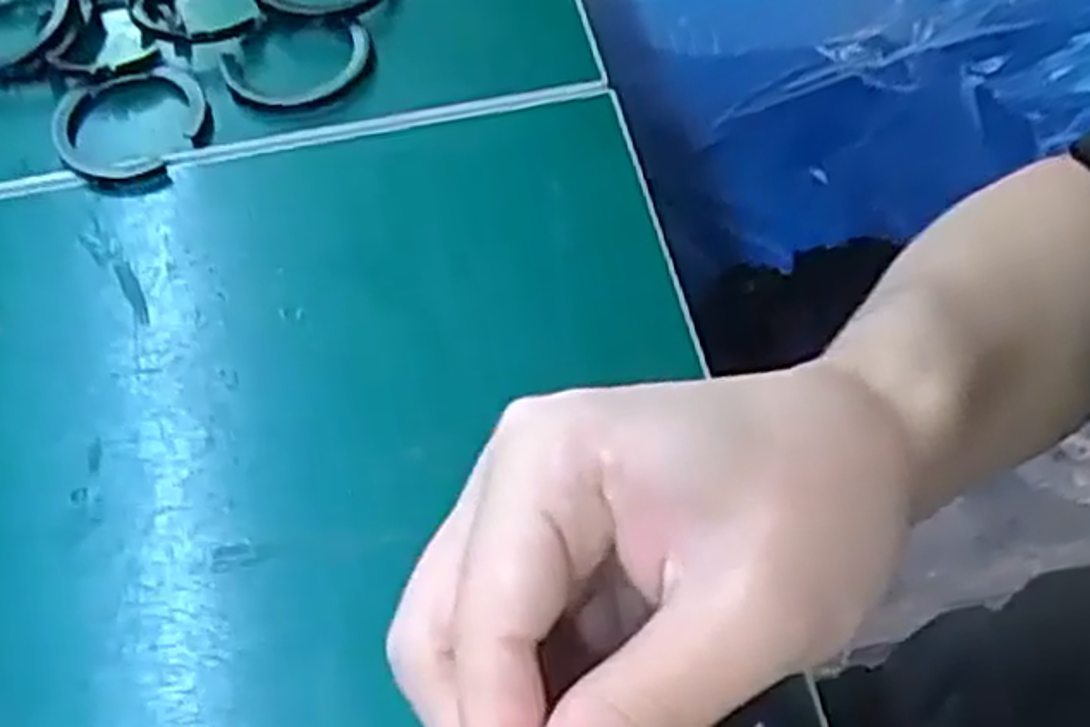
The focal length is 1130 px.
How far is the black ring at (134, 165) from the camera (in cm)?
36.9
